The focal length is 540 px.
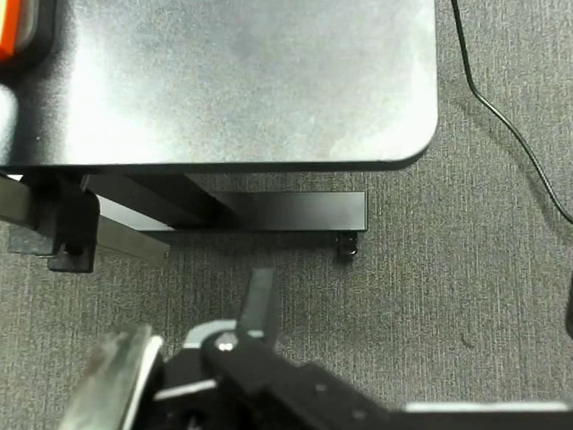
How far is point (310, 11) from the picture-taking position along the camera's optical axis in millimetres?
231

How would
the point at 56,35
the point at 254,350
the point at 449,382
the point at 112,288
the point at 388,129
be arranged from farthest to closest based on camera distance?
the point at 112,288
the point at 449,382
the point at 56,35
the point at 388,129
the point at 254,350

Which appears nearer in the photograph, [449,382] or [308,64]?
[308,64]

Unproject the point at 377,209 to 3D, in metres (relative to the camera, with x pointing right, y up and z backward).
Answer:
(0.179, 0.010, -1.043)

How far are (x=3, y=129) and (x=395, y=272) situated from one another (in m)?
0.85

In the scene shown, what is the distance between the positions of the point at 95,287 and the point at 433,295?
2.150 ft

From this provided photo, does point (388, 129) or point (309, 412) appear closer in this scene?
point (309, 412)

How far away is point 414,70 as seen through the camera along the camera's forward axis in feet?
0.72

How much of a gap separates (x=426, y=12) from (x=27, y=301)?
1069mm

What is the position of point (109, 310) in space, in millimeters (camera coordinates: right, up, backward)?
(-341, -186, -1072)

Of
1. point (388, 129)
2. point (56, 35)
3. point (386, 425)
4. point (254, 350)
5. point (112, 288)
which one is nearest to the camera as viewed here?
point (386, 425)

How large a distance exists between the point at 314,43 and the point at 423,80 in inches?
1.90

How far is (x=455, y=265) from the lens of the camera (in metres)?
1.00

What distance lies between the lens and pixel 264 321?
0.13 m

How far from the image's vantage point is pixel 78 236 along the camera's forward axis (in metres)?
0.29

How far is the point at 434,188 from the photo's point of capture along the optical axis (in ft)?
3.40

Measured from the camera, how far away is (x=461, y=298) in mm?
991

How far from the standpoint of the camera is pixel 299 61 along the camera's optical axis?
8.98 inches

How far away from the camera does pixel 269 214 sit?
3.339ft

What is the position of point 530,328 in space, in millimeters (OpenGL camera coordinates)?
(453, -211, -961)

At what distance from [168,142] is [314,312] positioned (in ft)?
2.72

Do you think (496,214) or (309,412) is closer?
(309,412)

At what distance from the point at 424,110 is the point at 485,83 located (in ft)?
3.06
